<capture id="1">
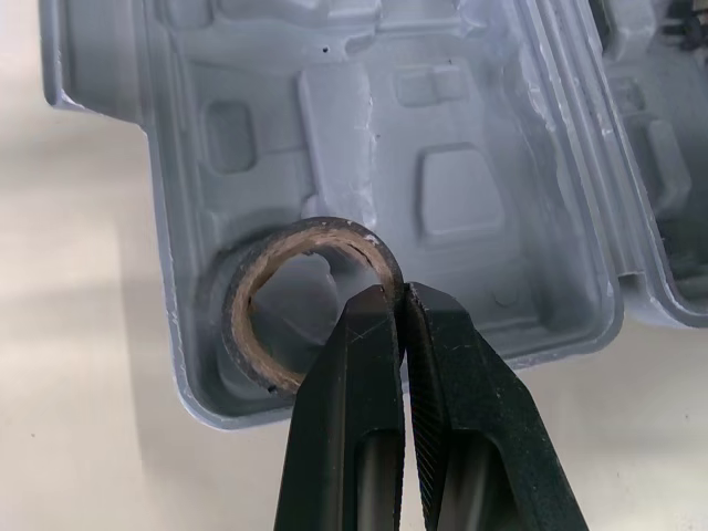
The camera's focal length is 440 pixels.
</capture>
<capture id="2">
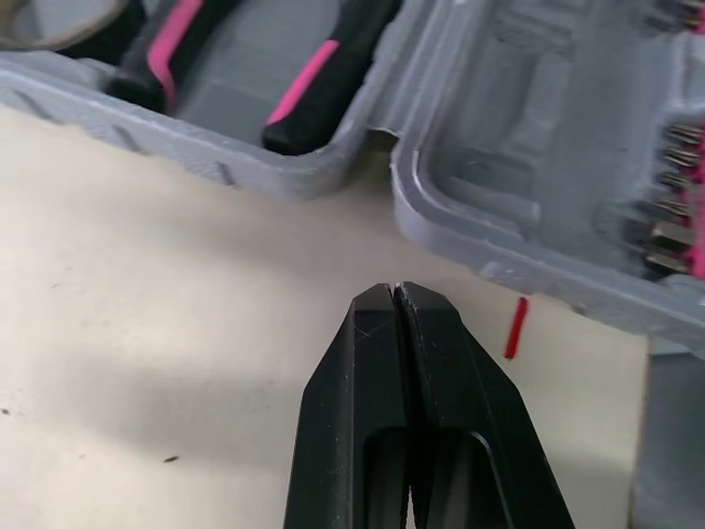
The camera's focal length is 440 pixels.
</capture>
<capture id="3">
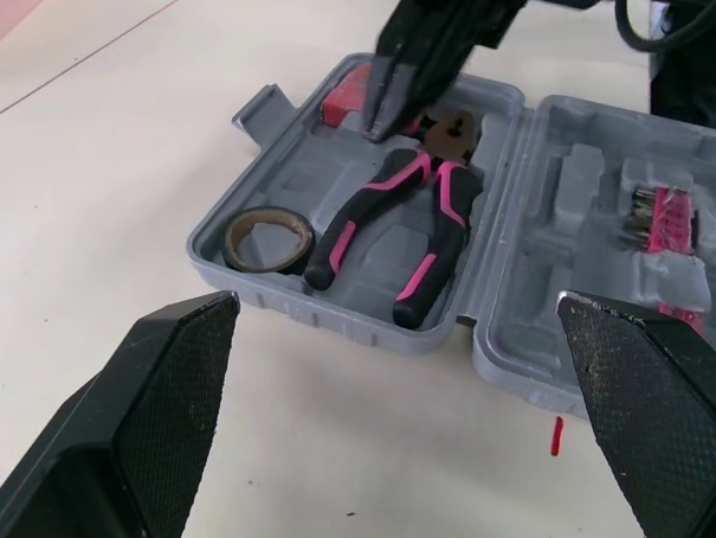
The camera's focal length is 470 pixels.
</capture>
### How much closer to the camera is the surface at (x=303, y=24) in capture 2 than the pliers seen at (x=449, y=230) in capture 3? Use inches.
3.6 inches

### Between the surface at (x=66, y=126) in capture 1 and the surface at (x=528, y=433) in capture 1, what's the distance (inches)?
about 5.7 inches

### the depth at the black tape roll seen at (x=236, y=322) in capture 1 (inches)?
about 4.0 inches

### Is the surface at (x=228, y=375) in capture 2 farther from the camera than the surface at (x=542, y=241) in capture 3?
no

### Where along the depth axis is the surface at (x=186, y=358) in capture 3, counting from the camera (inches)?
about 2.9 inches

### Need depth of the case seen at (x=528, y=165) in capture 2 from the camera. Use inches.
about 4.4 inches

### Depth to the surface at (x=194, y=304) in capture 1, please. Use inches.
about 4.4 inches

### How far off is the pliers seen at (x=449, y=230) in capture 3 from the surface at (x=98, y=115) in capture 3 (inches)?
about 9.3 inches

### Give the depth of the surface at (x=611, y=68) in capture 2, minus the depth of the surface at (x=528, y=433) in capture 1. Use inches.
2.7 inches

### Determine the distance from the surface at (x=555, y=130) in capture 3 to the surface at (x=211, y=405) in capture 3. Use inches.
about 10.4 inches

